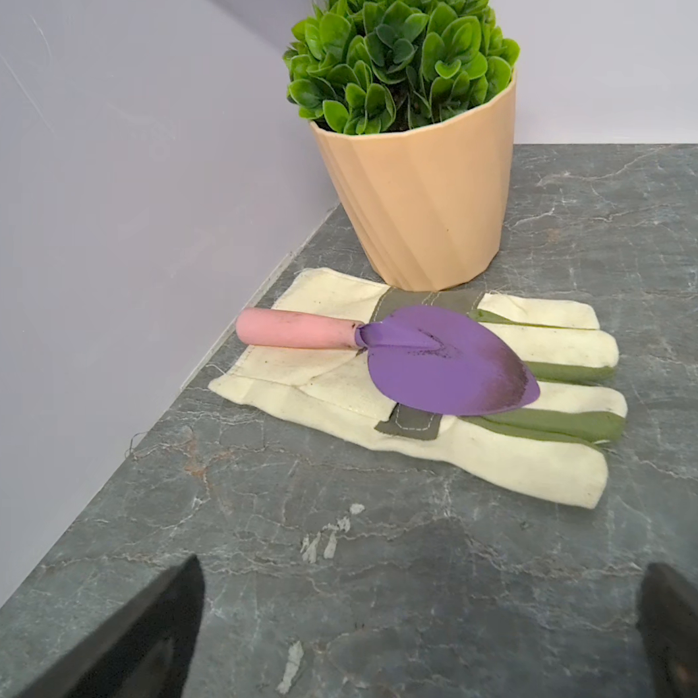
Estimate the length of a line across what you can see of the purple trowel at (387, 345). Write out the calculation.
Physical size ~ 20.0 cm
Endpoints: (254, 308), (539, 389)
Size in the image = sqrt((539 - 254)**2 + (389 - 308)**2) = 296 px
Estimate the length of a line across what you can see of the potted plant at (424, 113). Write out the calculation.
Physical size ~ 12.7 cm
Endpoints: (325, 163), (512, 69)
Size in the image = sqrt((512 - 325)**2 + (163 - 69)**2) = 209 px
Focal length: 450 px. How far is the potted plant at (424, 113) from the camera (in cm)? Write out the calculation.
Distance = focal length * physical size / size in the image = 450 * 12.7 / 209 = 27.3 cm
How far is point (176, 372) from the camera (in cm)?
37.8
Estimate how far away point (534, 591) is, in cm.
19.5
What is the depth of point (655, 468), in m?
0.222
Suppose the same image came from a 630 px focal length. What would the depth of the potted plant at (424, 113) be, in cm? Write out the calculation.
Distance = focal length * physical size / size in the image = 630 * 12.7 / 209 = 38.3 cm
